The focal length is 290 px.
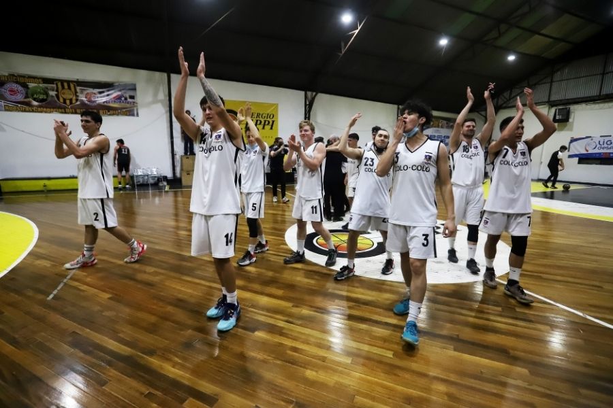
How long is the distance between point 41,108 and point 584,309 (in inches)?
596

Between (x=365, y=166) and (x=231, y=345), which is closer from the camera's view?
(x=231, y=345)

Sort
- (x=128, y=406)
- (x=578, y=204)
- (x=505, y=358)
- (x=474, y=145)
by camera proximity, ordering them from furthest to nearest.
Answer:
1. (x=578, y=204)
2. (x=474, y=145)
3. (x=505, y=358)
4. (x=128, y=406)

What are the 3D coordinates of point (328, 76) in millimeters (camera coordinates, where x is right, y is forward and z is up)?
(1081, 14398, 6235)

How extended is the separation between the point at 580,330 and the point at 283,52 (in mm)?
12951

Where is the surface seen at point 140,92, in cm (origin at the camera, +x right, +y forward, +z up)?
(-677, 1204, 455)

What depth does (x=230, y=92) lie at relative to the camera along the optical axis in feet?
44.9

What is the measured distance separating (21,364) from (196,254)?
4.40 ft

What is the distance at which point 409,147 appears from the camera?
2469 mm

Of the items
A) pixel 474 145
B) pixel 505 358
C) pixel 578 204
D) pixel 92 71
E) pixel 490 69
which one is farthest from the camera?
pixel 490 69

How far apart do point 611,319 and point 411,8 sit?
12165mm

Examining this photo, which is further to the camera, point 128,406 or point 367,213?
point 367,213

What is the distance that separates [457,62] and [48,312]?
1820 centimetres

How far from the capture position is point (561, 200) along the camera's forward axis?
1002cm

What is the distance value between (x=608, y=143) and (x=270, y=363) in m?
20.1

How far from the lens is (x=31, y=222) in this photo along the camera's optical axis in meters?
6.13

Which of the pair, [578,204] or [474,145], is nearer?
[474,145]

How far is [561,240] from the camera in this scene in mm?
5418

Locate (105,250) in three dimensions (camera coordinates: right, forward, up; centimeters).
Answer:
(-314, 460, -73)

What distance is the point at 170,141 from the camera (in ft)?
42.2

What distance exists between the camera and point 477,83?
17.5m

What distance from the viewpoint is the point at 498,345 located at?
2.37 metres

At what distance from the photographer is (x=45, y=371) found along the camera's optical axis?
2.01m
